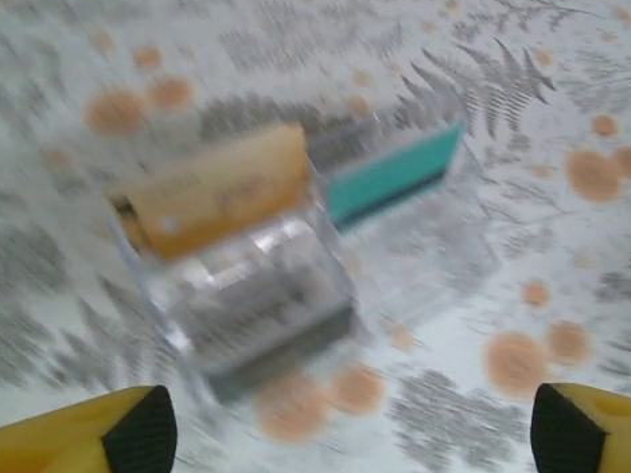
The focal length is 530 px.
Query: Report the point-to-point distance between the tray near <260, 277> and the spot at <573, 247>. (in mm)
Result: 228 mm.
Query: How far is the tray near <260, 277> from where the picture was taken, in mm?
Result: 341 mm.
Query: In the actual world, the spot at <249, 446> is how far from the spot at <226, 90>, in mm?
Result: 251 mm.
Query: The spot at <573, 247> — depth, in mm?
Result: 375 mm.
